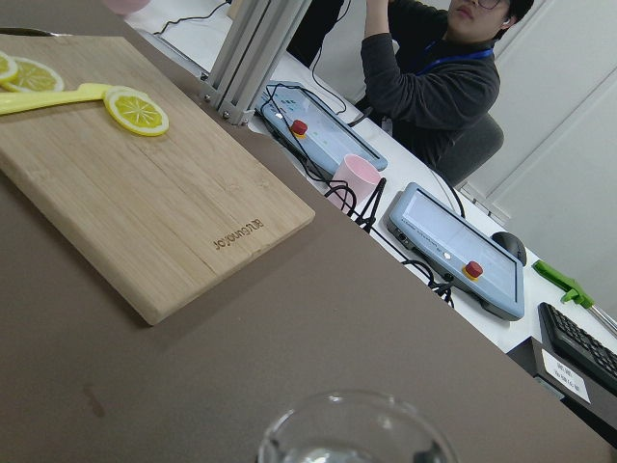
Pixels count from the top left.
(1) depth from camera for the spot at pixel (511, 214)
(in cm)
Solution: approx. 231.6 centimeters
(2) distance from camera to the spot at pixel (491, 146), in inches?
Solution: approx. 57.1 inches
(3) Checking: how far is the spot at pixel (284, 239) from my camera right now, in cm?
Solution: approx. 45.5 centimeters
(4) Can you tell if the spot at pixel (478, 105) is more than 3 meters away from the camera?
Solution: no
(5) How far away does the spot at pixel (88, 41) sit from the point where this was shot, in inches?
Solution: approx. 19.6 inches
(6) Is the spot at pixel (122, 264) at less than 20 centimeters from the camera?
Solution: no
